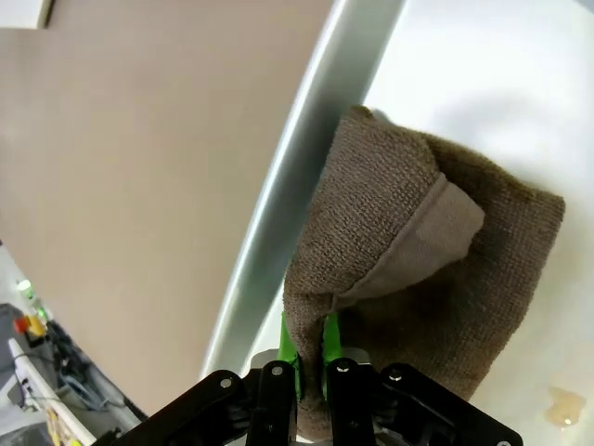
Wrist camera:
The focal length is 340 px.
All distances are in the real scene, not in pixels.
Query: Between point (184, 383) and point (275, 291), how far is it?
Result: Close to 14.3 centimetres.
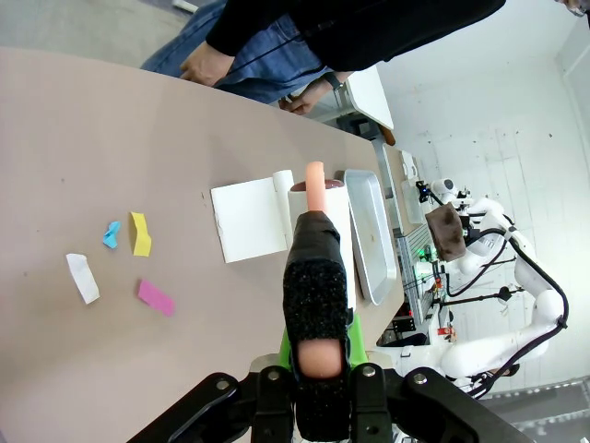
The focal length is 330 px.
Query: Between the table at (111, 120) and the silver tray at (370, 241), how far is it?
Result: Close to 76.1 centimetres.
